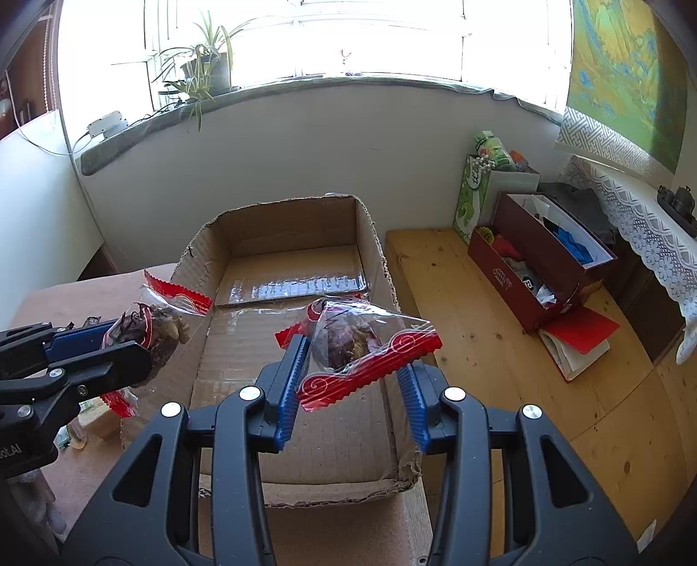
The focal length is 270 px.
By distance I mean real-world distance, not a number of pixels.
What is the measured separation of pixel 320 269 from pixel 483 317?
0.427 m

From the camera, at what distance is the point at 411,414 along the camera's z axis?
0.257 ft

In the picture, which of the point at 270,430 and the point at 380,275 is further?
the point at 380,275

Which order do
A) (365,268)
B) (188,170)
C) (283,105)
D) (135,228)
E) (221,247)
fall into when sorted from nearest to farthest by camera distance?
(365,268) < (221,247) < (283,105) < (188,170) < (135,228)

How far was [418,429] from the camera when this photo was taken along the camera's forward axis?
6.9 centimetres

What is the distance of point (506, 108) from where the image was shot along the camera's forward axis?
1.757ft

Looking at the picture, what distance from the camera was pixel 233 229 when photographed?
28.0 cm

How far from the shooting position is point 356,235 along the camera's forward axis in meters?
0.295

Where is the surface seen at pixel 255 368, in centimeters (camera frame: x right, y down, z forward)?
(-7.6, 7.5, 19.8)

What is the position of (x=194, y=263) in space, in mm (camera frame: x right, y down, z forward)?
(-150, -12, 227)

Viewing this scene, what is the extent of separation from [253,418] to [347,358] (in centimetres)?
4.2

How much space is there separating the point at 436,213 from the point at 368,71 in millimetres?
875

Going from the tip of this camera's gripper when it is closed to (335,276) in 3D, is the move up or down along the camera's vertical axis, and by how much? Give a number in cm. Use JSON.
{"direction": "up", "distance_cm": 3.5}

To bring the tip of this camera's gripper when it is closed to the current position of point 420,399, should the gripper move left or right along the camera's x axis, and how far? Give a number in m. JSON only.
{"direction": "right", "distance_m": 0.021}

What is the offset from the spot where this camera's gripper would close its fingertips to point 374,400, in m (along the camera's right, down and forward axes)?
(0.016, 0.050, 0.043)

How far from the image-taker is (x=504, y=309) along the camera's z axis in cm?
54.6

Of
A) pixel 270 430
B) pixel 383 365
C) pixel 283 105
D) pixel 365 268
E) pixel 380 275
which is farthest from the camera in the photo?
pixel 283 105

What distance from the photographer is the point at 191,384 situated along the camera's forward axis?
181mm

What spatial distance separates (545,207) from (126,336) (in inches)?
30.78

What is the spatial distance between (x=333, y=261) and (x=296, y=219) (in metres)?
0.060

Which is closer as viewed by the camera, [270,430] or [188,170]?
[270,430]

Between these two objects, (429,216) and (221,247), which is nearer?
(221,247)

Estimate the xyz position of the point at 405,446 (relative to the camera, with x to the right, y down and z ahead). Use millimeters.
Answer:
(31, 94, 124)

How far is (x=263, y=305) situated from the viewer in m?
0.245

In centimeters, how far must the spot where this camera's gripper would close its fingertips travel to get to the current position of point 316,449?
8.1

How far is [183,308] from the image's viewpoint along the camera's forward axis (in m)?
0.109

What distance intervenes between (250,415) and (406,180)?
70.0cm
